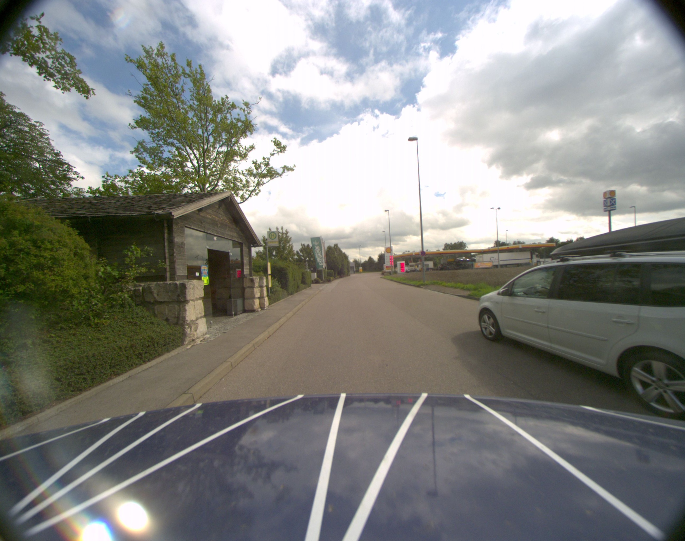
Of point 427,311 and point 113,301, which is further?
point 427,311

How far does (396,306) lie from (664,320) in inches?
338

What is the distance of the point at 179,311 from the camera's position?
453 cm

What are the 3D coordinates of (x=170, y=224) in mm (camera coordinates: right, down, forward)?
(-3288, -925, 4565)

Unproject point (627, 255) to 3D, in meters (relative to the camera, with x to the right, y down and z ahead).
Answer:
(3.68, -0.23, 3.13)

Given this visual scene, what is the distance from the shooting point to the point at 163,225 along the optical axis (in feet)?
14.4

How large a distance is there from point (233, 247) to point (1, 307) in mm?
7206

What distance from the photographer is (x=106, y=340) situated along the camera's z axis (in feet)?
11.8

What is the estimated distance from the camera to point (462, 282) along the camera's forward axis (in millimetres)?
16007

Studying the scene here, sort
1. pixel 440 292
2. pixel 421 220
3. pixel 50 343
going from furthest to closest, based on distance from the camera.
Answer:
pixel 421 220
pixel 440 292
pixel 50 343

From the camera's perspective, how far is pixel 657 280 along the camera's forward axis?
95.7 inches

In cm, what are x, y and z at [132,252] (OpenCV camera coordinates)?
(-423, -41, 480)

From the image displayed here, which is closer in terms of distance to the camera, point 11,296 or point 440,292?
point 11,296

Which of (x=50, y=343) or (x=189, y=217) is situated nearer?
(x=50, y=343)

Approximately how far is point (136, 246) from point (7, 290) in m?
2.80

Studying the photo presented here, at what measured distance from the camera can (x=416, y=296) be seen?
47.7ft

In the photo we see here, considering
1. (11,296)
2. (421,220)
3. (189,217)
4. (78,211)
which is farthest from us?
(421,220)

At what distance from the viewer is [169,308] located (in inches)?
176

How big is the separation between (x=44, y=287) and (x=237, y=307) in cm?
604

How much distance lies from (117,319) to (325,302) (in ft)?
30.6

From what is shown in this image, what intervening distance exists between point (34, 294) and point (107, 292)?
5.98 feet

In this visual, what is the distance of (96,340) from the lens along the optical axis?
3495mm

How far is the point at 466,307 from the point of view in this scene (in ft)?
33.5
